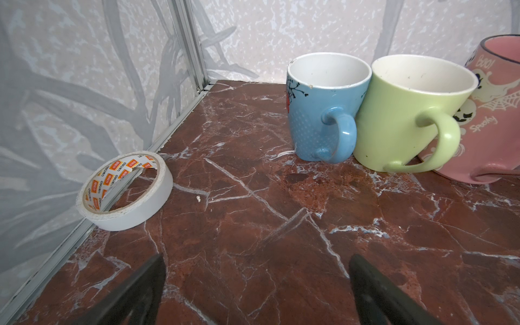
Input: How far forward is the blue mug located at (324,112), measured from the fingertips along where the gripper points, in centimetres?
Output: 11
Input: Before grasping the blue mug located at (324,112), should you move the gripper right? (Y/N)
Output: Y
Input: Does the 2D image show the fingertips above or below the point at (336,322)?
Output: above
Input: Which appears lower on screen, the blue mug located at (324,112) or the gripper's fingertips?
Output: the gripper's fingertips
